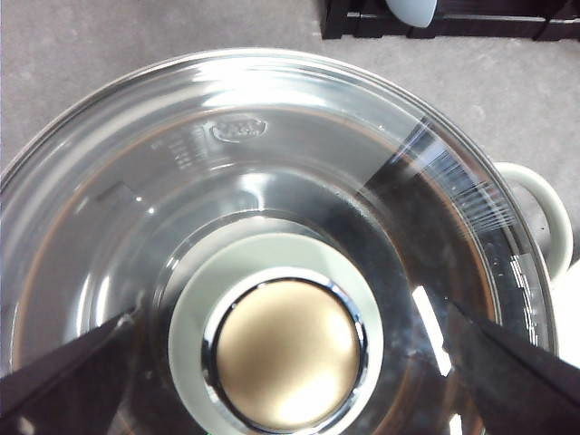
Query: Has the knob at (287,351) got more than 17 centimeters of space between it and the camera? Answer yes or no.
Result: No.
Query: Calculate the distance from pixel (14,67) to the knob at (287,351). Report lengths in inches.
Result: 13
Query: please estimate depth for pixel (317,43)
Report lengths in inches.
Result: 13
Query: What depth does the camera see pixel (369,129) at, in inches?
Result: 8
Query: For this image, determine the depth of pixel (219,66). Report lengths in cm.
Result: 18
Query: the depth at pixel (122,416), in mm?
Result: 101
